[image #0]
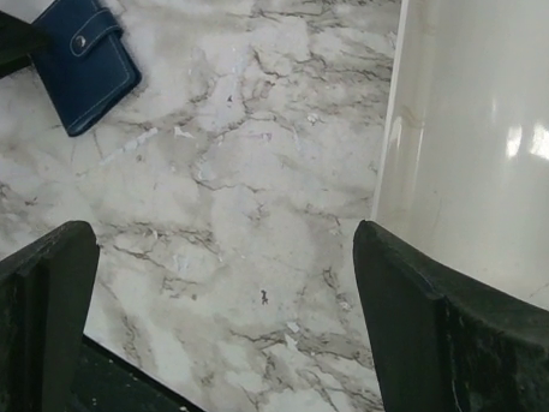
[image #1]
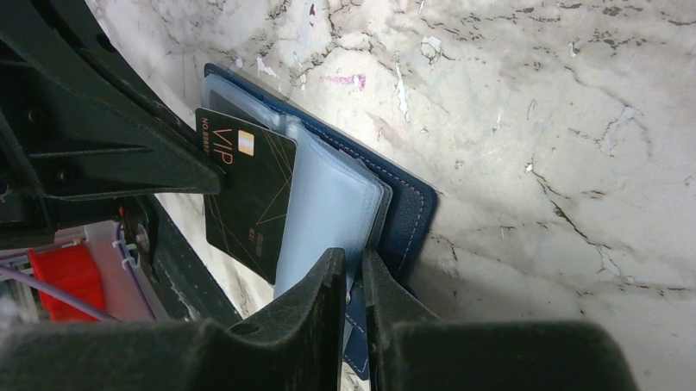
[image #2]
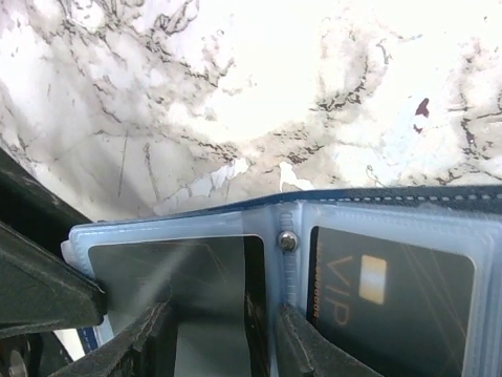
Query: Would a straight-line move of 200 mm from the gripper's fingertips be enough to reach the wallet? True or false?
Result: true
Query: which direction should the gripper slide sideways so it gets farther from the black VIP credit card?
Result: left
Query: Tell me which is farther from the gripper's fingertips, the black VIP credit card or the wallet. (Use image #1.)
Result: the black VIP credit card
